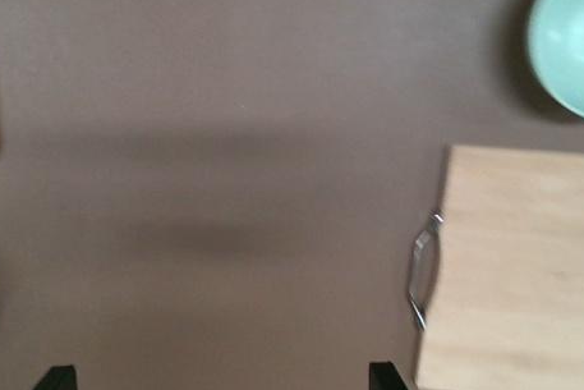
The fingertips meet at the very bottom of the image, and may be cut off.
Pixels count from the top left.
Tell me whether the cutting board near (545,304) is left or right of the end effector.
Right
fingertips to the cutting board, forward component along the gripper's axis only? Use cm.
26.9 cm
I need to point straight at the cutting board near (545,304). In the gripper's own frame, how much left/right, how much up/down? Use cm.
27.3 cm to the right and 7.5 cm down
